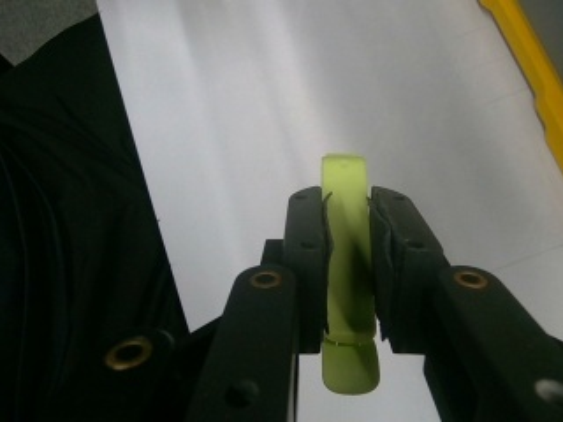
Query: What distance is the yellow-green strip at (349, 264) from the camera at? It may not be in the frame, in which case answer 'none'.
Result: Approx. 89 millimetres
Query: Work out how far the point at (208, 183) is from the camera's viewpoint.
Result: Approx. 308 millimetres
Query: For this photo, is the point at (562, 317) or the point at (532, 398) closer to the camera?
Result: The point at (532, 398)
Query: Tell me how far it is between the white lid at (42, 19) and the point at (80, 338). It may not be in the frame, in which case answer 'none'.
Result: none
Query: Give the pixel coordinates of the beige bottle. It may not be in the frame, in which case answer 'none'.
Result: none
